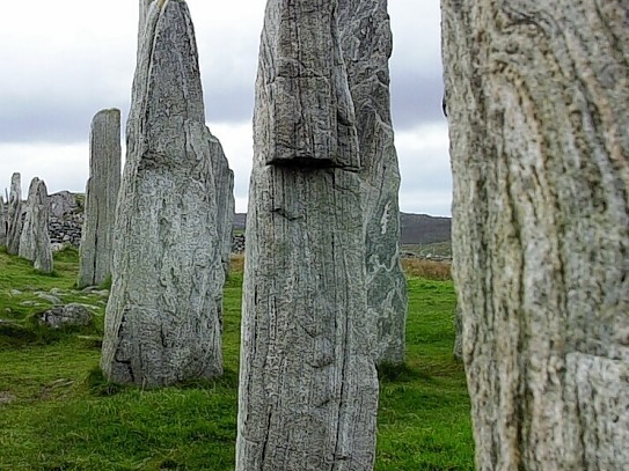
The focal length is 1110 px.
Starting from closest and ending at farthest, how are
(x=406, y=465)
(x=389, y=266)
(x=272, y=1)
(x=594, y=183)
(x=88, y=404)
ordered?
(x=594, y=183)
(x=272, y=1)
(x=406, y=465)
(x=88, y=404)
(x=389, y=266)

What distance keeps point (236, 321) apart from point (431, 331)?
9.70ft

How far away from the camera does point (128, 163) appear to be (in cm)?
1172

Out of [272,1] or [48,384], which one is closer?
[272,1]

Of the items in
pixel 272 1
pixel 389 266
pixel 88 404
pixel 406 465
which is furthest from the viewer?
pixel 389 266

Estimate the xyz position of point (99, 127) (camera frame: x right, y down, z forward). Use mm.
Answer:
(-3980, -1973, 20229)

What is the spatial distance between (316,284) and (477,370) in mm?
3111

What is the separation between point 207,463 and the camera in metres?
8.91

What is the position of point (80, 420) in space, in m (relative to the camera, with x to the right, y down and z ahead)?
(-2.10, 1.66, 10.03)

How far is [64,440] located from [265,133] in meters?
4.85

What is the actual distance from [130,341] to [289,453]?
5.97 meters

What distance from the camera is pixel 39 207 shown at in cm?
2622

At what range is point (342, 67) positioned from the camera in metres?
5.78

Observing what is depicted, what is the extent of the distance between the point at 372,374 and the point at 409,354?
9.19 metres

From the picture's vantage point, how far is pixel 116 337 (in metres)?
11.4

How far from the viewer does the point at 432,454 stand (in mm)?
8962

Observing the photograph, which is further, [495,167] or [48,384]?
[48,384]

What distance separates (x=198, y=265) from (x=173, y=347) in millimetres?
879

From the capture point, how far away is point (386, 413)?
1109 centimetres

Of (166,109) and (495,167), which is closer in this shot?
(495,167)

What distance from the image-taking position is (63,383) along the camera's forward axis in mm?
12013

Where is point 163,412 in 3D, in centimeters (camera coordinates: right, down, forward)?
(-136, 158, 1010)

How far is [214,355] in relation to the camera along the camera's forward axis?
11767 mm
